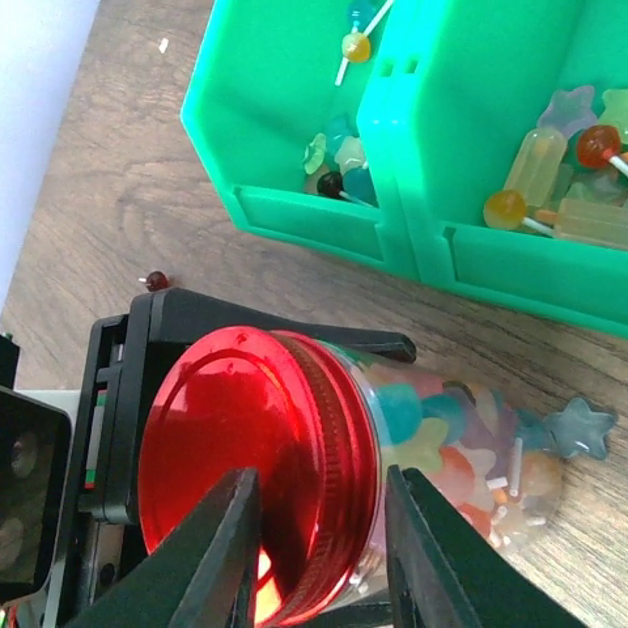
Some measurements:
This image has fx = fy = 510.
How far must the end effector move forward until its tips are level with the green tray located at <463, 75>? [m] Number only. 0.099
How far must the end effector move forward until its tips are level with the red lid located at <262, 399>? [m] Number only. 0.014
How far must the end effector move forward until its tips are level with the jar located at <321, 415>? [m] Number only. 0.006
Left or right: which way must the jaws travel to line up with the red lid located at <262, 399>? left
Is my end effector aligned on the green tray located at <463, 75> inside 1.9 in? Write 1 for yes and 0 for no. 0
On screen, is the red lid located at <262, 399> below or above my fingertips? above
